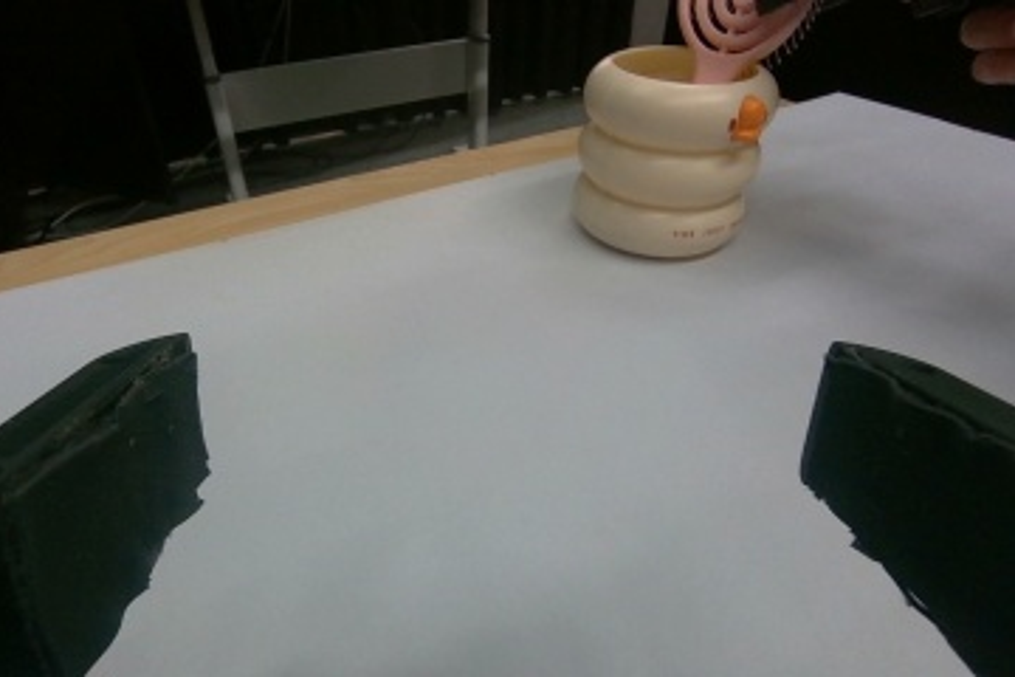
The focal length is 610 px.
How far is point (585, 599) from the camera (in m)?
0.199
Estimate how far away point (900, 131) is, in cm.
51.5
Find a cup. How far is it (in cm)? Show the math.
Location: (672, 156)
Edge pixels: (583, 135), (754, 172)
Size in pixels = sqrt((754 - 583)^2 + (172 - 135)^2) = 175 px
True size ≈ 9.4 cm
Distance = focal length * true size / size in pixels = 610 * 9.4 / 175 = 32.8 cm
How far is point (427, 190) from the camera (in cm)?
48.3
